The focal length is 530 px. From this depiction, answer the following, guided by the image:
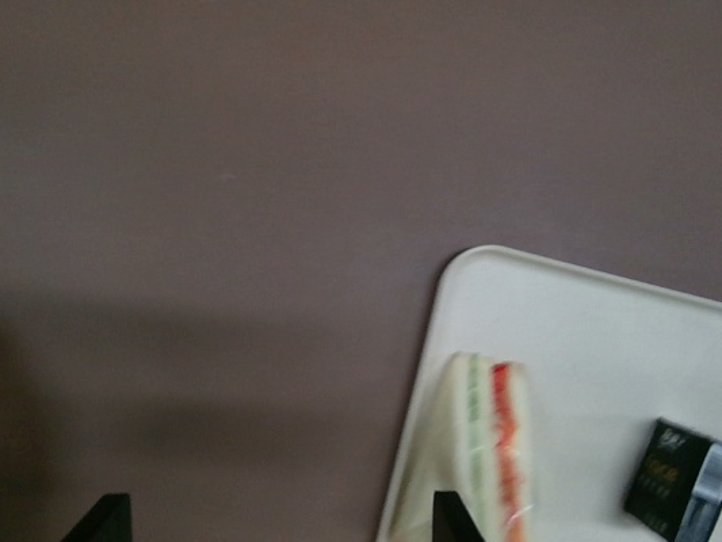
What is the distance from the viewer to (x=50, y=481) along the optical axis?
339mm

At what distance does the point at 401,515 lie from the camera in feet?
1.137

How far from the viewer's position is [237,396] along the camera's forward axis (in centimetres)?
35.2

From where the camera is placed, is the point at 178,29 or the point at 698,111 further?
the point at 698,111

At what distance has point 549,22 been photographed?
0.379 meters

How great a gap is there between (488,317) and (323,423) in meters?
0.136

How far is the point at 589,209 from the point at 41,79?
38.5 centimetres

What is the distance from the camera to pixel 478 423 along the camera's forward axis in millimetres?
316

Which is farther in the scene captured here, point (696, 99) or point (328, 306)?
point (696, 99)

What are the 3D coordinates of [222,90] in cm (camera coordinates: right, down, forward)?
(-9.4, -12.2, 35.9)

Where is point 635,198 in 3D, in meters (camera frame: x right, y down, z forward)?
(0.198, -0.052, 0.380)

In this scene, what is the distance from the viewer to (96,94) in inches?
13.83

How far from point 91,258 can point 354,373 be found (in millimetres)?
192

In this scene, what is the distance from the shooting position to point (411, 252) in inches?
14.39

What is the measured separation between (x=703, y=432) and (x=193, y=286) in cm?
37.9

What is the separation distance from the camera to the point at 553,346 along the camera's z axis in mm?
371

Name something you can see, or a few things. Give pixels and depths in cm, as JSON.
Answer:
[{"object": "tray", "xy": [598, 351], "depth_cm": 37.4}]
